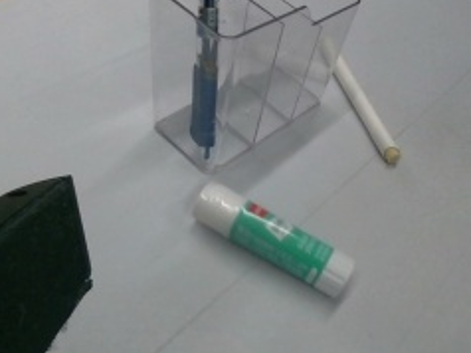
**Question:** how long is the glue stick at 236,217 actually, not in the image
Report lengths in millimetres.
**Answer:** 96 mm.

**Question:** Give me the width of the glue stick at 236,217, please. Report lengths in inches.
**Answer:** 0.9 in.

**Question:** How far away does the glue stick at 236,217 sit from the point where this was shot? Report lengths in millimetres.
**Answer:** 243 mm.

